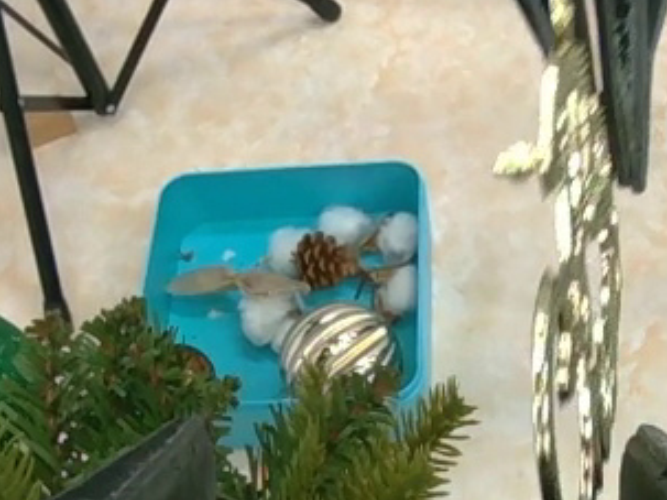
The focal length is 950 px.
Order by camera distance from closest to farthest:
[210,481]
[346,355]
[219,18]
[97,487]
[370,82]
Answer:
1. [97,487]
2. [210,481]
3. [346,355]
4. [370,82]
5. [219,18]

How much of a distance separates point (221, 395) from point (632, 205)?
0.458 meters

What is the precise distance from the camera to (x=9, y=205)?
0.770 m

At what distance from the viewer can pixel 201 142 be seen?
776mm

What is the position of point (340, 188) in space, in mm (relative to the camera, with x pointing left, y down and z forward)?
(-6, -42, 675)

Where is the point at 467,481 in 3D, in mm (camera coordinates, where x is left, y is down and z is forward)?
(-82, 141, 568)

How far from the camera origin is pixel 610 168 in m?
0.181

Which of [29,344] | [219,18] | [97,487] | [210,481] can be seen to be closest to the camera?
[97,487]

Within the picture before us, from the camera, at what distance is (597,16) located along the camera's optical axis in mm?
170

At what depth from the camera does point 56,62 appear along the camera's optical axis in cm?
85.8

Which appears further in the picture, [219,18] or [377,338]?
[219,18]

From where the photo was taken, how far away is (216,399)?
289 mm

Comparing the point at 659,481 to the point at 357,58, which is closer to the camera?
the point at 659,481

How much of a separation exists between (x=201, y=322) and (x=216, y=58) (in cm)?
26.8

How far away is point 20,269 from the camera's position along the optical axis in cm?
72.9

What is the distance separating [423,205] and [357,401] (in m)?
0.369

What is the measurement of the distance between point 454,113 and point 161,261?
9.99 inches

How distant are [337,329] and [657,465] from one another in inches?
18.03

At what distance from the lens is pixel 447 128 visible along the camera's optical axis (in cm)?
74.1

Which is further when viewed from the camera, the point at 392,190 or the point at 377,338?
the point at 392,190

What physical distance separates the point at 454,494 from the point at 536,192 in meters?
0.238

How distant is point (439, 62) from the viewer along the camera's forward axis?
0.784m

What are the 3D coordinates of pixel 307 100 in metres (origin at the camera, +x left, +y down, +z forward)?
(0.019, -0.119, 0.783)
